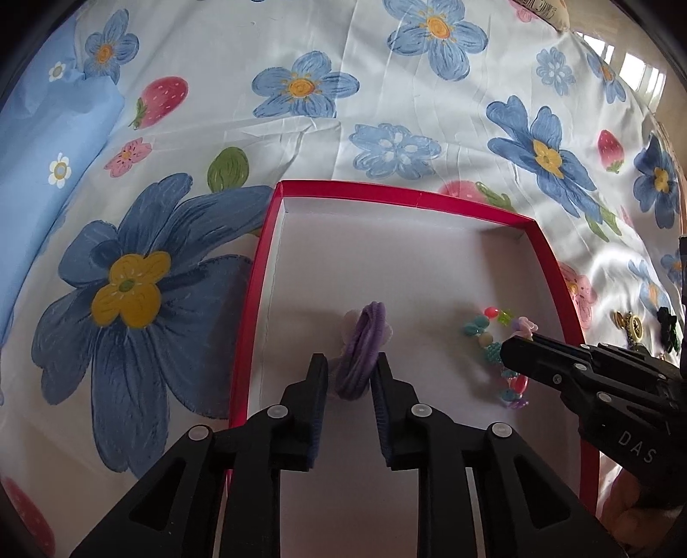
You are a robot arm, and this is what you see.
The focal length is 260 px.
which nearer the red-rimmed box at (x=258, y=275) or the beads at (x=490, y=326): the red-rimmed box
which nearer the surface at (x=356, y=311) or the surface at (x=454, y=107): the surface at (x=356, y=311)
which nearer the surface at (x=350, y=224) or the surface at (x=181, y=323): the surface at (x=181, y=323)
spatial distance the red-rimmed box at (x=258, y=275) to the beads at (x=490, y=326): 6 inches
